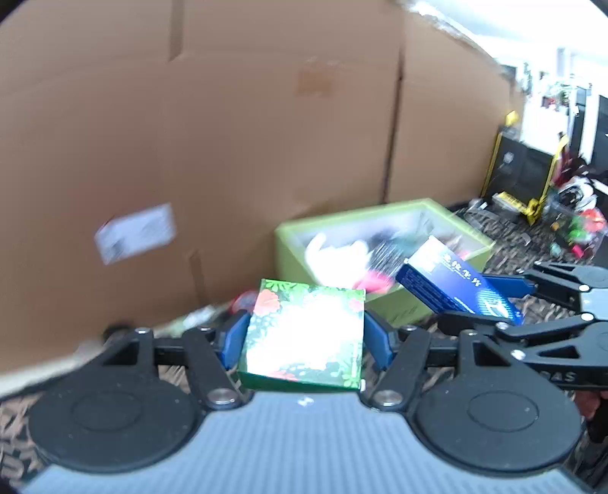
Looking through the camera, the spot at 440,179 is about 572 millimetres away.
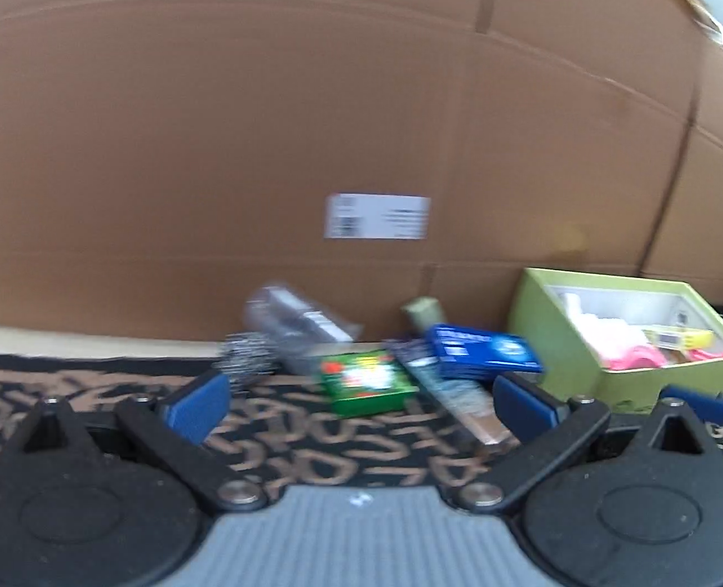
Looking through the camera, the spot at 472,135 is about 320 millimetres away.
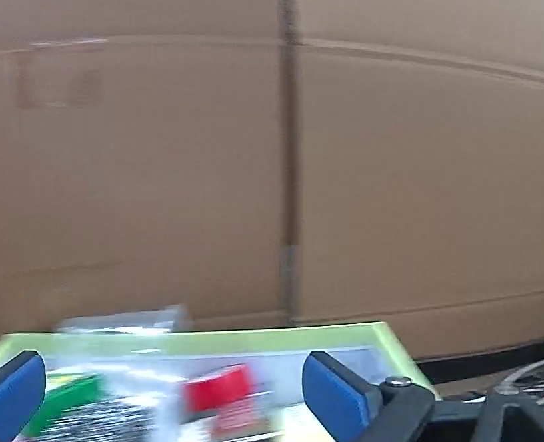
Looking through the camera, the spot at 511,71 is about 412 millimetres away.
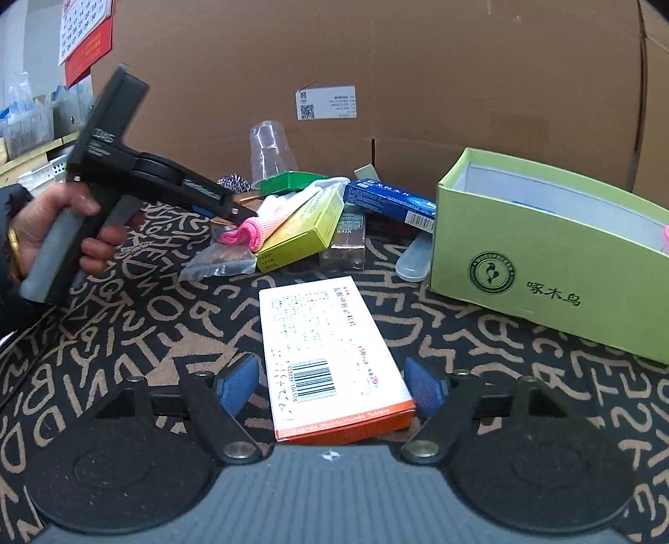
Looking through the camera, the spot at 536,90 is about 235 millimetres away.
